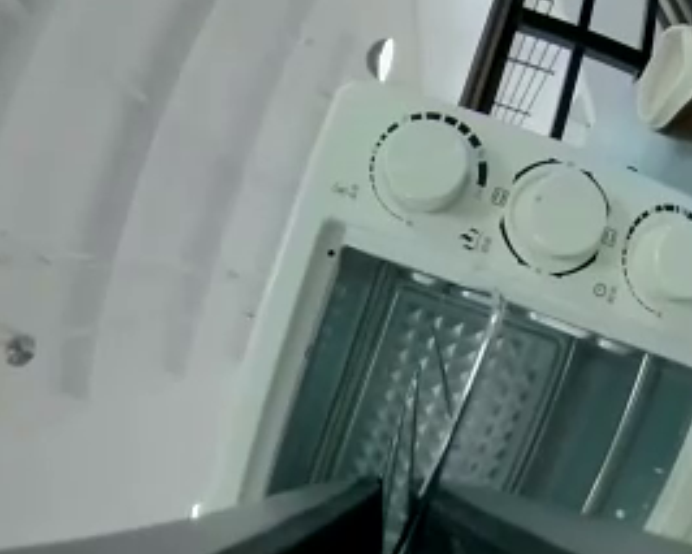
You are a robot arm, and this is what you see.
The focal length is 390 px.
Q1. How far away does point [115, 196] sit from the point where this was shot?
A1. It's 3164 millimetres away.

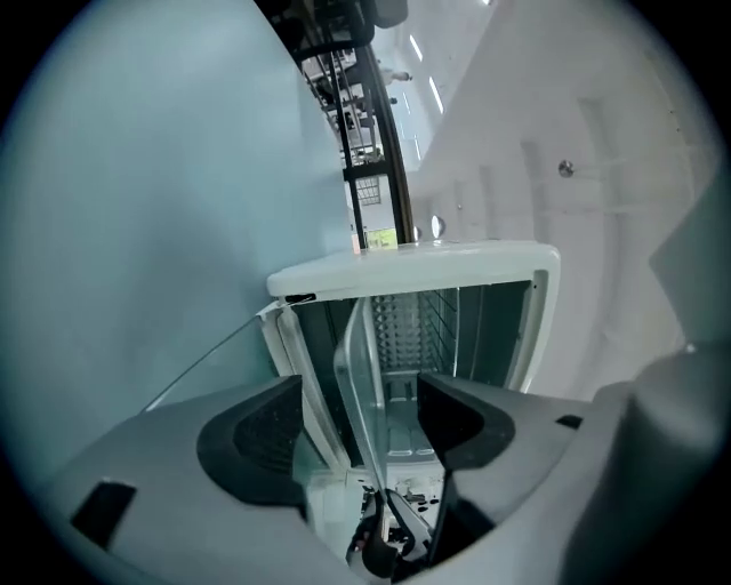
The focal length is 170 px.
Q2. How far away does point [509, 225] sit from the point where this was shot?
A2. It's 2768 millimetres away.

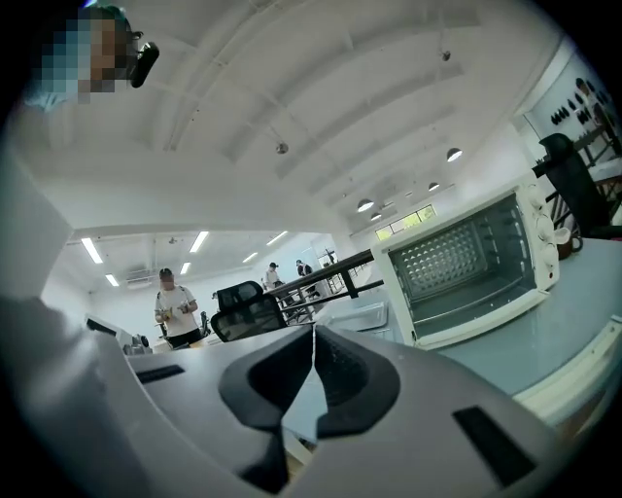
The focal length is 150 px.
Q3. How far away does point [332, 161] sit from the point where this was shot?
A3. It's 3572 millimetres away.

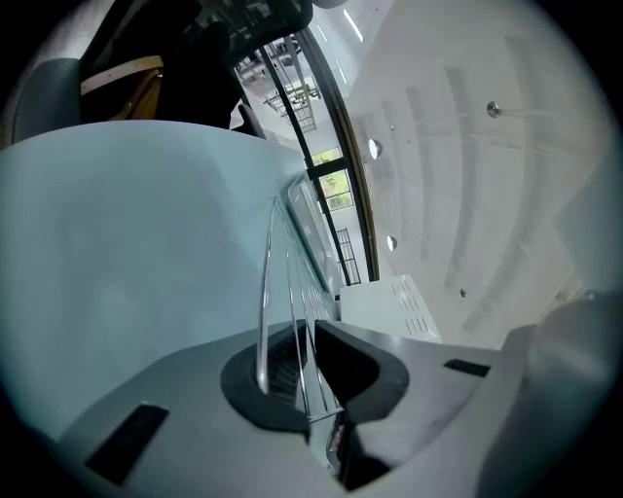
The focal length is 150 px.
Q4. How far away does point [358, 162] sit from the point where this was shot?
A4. It's 620 millimetres away.

